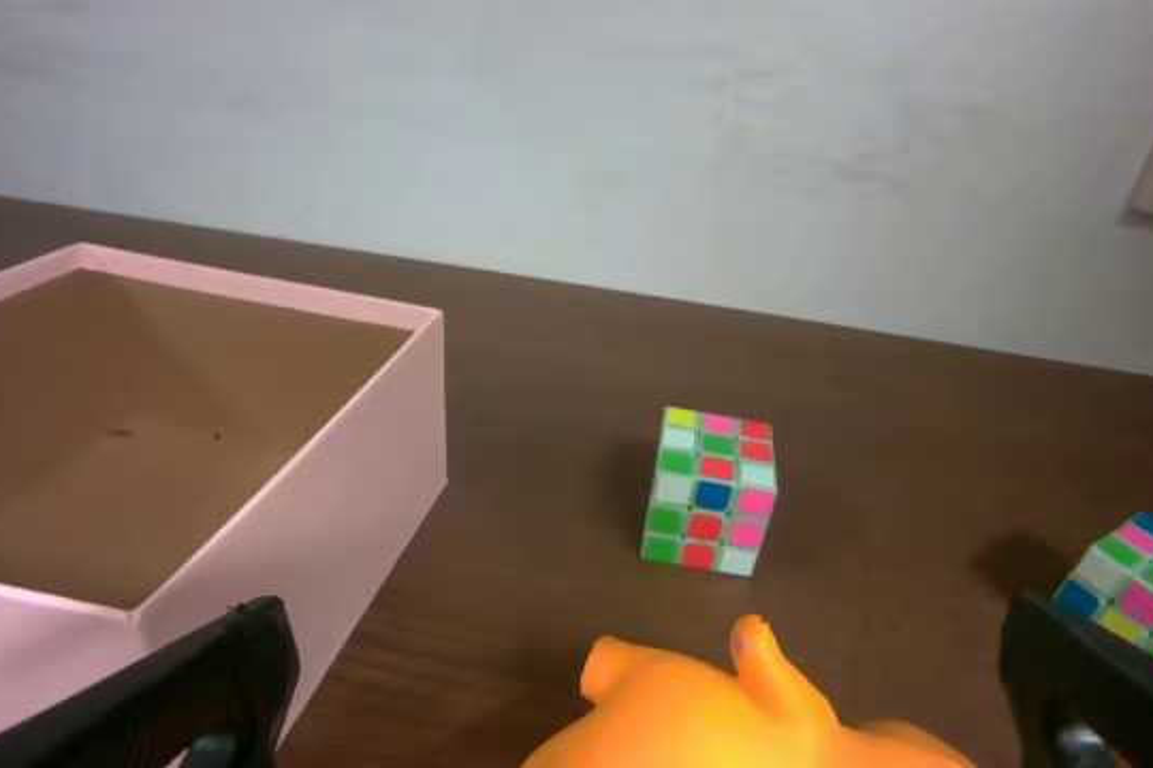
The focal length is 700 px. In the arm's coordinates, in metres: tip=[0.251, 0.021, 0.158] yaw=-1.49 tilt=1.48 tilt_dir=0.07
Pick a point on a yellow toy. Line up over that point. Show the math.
Yellow toy: pixel (682, 715)
Spot straight below the gripper: below the picture
Error right in the picture: about 0.028 m
Error up in the picture: about 0.063 m
Picture right, in the arm's axes = (cos(yaw), sin(yaw)) = (cos(-1.49), sin(-1.49)) = (0.081, -0.997)
Picture up, in the arm's axes = (-sin(yaw), cos(yaw)) = (0.997, 0.081)
Move = error right * picture right + error up * picture up = 0.028 * (0.081, -0.997) + 0.063 * (0.997, 0.081) = (0.065, -0.023) m
Goal = tip + move = (0.251, 0.021) + (0.065, -0.023) = (0.316, -0.002) m
Distance to move = sqrt(0.065^2 + (-0.023)^2) = 0.069 m
Lined up before moving (within 0.02 m)? 0.069 >= 0.02, so no
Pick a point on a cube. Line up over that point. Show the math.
Cube: pixel (714, 489)
Spot straight below the gripper: below the picture
Error right in the picture: about 0.052 m
Error up in the picture: about 0.183 m
Picture right, in the arm's axes = (cos(yaw), sin(yaw)) = (cos(-1.49), sin(-1.49)) = (0.081, -0.997)
Picture up, in the arm's axes = (-sin(yaw), cos(yaw)) = (0.997, 0.081)
Move = error right * picture right + error up * picture up = 0.052 * (0.081, -0.997) + 0.183 * (0.997, 0.081) = (0.187, -0.037) m
Goal = tip + move = (0.251, 0.021) + (0.187, -0.037) = (0.438, -0.016) m
Distance to move = sqrt(0.187^2 + (-0.037)^2) = 0.191 m
Lined up before moving (within 0.02 m)? 0.191 >= 0.02, so no
